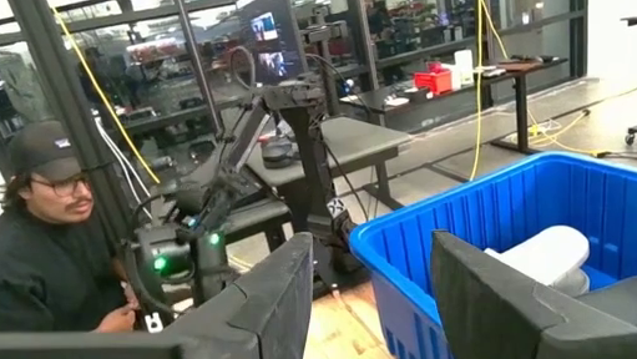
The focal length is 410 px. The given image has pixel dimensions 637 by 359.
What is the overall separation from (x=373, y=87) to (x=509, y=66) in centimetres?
146.4

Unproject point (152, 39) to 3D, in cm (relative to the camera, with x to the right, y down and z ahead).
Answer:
(-137.5, -116.7, 343.1)

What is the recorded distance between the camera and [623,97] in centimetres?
400.0

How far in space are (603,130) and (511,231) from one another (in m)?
3.430

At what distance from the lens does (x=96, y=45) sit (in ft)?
10.848

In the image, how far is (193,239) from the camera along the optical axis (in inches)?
20.31

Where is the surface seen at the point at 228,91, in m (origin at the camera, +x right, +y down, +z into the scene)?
(-0.802, -0.792, 3.698)

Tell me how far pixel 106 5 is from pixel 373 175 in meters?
2.498

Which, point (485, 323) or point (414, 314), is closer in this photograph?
point (485, 323)

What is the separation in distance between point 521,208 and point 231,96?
3315mm

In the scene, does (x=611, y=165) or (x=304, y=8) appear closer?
(x=611, y=165)

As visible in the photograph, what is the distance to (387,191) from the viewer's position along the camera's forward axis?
3067 mm

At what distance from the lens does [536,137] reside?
3528 millimetres

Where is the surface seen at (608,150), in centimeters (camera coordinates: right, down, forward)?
(223.6, -22.5, 299.5)

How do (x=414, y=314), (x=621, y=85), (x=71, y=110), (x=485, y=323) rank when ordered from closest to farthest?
(x=485, y=323)
(x=414, y=314)
(x=71, y=110)
(x=621, y=85)

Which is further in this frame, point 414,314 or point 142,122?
point 142,122

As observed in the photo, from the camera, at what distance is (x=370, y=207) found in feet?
9.849

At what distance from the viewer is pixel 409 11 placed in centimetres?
407.9

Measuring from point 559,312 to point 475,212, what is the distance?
2.150ft

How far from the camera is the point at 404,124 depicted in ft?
12.767

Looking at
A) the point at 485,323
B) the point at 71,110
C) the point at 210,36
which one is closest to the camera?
the point at 485,323

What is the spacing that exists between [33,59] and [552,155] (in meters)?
0.823

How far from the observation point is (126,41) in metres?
3.371
